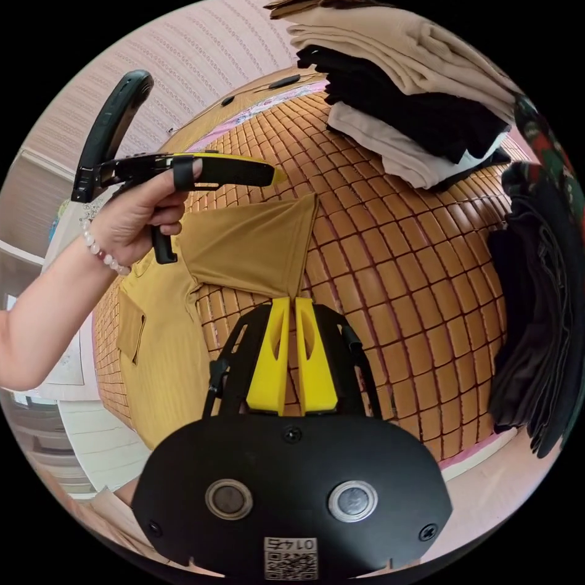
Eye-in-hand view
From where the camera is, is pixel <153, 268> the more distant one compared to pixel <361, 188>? yes
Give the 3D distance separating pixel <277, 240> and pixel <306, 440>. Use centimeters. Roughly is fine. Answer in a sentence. The vector from pixel <277, 240> to pixel <306, 440> has a length of 22 centimeters.
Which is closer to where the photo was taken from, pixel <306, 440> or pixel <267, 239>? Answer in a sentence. From the camera's viewpoint, the closer of pixel <306, 440> and pixel <267, 239> is pixel <306, 440>.
